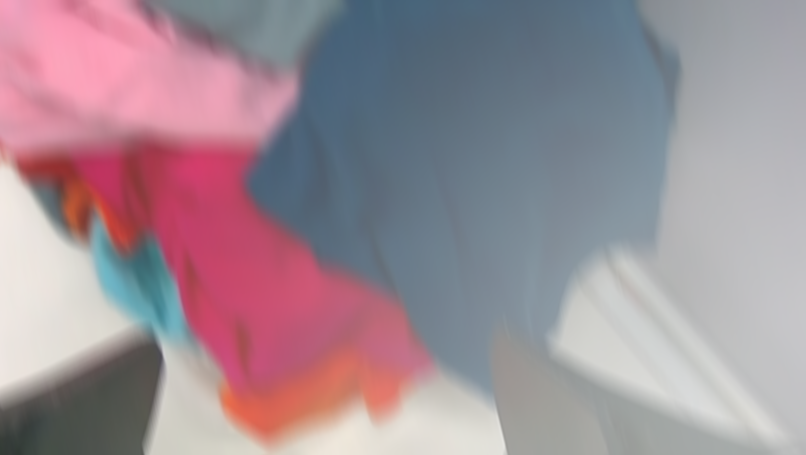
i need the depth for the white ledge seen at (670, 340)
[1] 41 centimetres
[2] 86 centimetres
1
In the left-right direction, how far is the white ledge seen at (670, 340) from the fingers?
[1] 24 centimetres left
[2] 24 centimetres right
2
